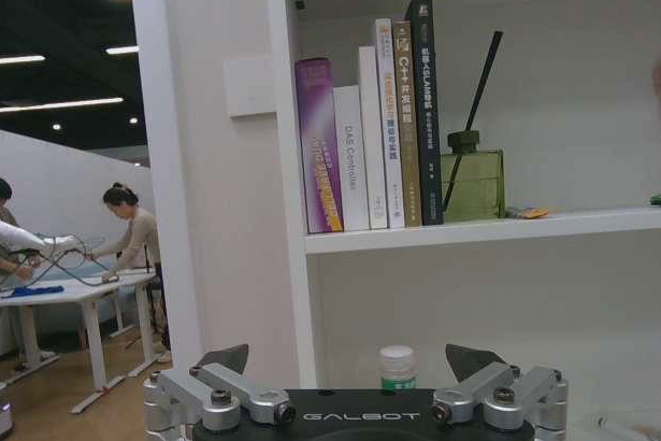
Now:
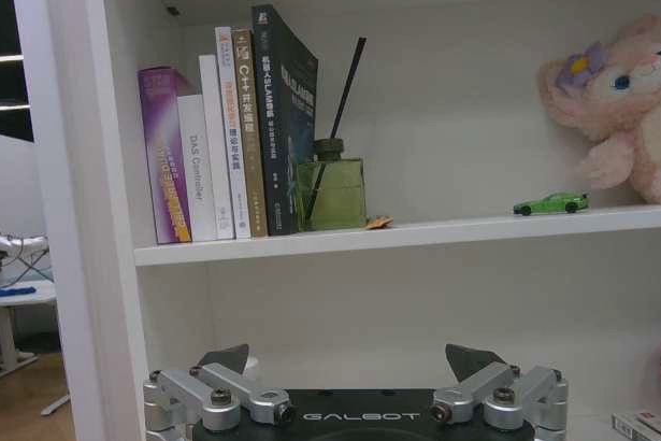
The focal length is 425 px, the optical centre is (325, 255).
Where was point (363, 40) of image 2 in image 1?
[500, 33]
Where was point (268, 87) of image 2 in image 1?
[426, 79]
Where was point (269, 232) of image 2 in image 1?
[423, 222]
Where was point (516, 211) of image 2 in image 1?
[654, 202]
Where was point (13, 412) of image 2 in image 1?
[42, 411]
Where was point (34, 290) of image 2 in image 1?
[62, 289]
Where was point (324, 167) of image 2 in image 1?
[459, 159]
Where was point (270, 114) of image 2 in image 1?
[428, 105]
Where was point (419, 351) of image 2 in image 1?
[527, 343]
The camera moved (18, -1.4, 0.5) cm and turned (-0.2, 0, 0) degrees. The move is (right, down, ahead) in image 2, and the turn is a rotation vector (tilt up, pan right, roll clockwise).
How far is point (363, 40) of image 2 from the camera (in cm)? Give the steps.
Same point in image 1: (500, 33)
Lens distortion: small
Corrected for the turn = (500, 33) rotated by (0.2, 0, 0) degrees = (500, 31)
Disparity in x = 500 - 363 = 137 px
Pixels from centre = 500 - 325 = 175 px
Depth = (focal length * move right - pixels from centre * move ahead) / disparity = (425 * 18 - 175 * 0.5) / 137 = (7650 - 87.5) / 137 = 7562.5 / 137 = 55.2 cm
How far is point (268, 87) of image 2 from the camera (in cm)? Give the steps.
Same point in image 1: (426, 79)
Lens distortion: small
Corrected for the turn = (426, 79) rotated by (0.2, 0, 0) degrees = (426, 77)
Disparity in x = 426 - 268 = 158 px
Pixels from centre = 426 - 325 = 101 px
Depth = (focal length * move right - pixels from centre * move ahead) / disparity = (425 * 18 - 101 * 0.5) / 158 = (7650 - 50.5) / 158 = 7599.5 / 158 = 48.1 cm
